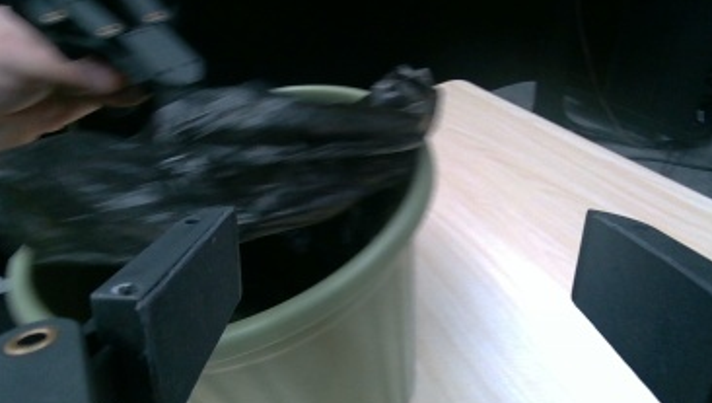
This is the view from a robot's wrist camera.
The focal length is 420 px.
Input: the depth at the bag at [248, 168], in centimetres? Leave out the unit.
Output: 17.0
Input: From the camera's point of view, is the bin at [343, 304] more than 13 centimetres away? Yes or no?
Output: Yes
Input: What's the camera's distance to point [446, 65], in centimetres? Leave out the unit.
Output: 145.0
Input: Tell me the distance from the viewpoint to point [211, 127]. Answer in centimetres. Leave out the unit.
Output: 16.8
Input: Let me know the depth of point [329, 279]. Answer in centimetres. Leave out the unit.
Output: 16.6
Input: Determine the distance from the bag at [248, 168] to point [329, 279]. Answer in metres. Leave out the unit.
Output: 0.055
